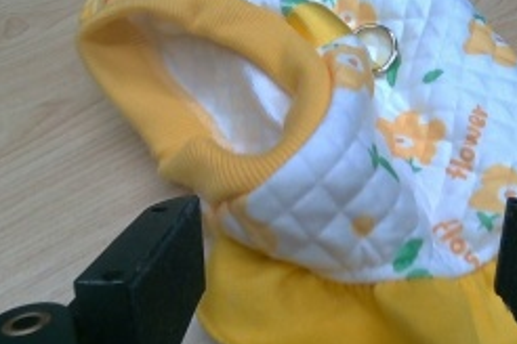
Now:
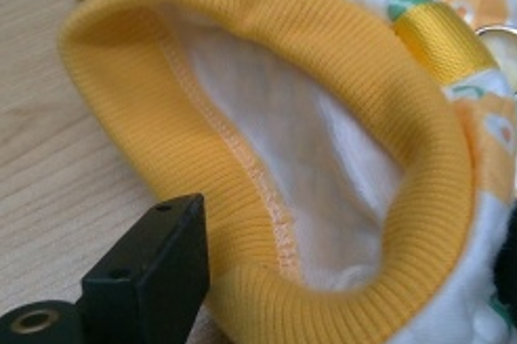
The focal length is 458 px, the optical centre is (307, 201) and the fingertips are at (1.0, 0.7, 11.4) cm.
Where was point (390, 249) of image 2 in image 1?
[286, 128]
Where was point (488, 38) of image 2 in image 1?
[365, 33]
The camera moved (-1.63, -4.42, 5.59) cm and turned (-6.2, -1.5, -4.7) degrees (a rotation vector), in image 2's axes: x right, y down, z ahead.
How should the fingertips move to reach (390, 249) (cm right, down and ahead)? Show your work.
In image 1: (286, 128)
Lens distortion: small
Corrected for the turn = (286, 128) rotated by (6.2, 1.5, 4.7) degrees = (306, 75)
Disparity in y = 75 - 249 = -174 px
Pixels from centre = 75 - 201 = -126 px
Depth = (focal length × move down - pixels from centre × move ahead) / disparity = (458 × (-4.42) - (-126) × 5.59) / (-174) = (-2024.36 - (-704.34)) / (-174) = -1320.02 / (-174) = 7.6 cm
Right of the camera = (x - centre x) × depth / focal length = (390 - 307) × 7.6 / 458 = 1.4 cm
Down from the camera = (y - centre y) × depth / focal length = (249 - 201) × 7.6 / 458 = 0.8 cm
Offset = (right, down, depth) - fingertips = (1.4, 0.8, 7.6) - (1.0, 0.7, 11.4) = (0.4, 0.1, -3.8) cm
Would the fingertips close on that exact spot? maybe
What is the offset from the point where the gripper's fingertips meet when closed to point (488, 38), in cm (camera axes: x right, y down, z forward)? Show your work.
In image 1: (365, 33)
Lens distortion: small
Corrected for the turn = (365, 33) rotated by (6.2, 1.5, 4.7) degrees = (397, -20)
Disparity in x = 397 - 488 = -91 px
Pixels from centre = 397 - 307 = 90 px
Depth = (focal length × move right - pixels from centre × move ahead) / disparity = (458 × (-1.63) - 90 × 5.59) / (-91) = (-746.54 - 503.1) / (-91) = -1249.64 / (-91) = 13.7 cm
Right of the camera = (x - centre x) × depth / focal length = (488 - 307) × 13.7 / 458 = 5.4 cm
Down from the camera = (y - centre y) × depth / focal length = (38 - 201) × 13.7 / 458 = -4.9 cm
Offset = (right, down, depth) - fingertips = (5.4, -4.9, 13.7) - (1.0, 0.7, 11.4) = (4.4, -5.6, 2.3) cm
Would the fingertips close on that exact spot? no
